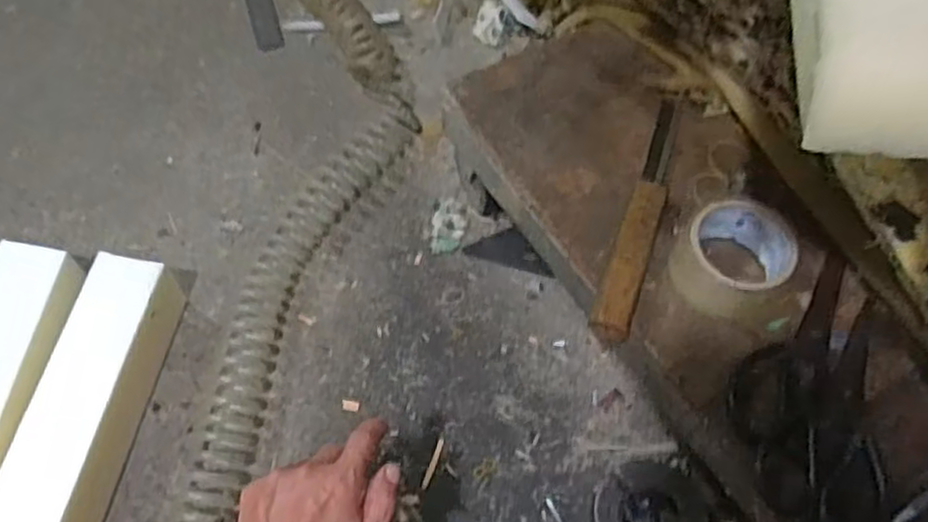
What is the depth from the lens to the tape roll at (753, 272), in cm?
61.7
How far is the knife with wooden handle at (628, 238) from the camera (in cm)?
64.9
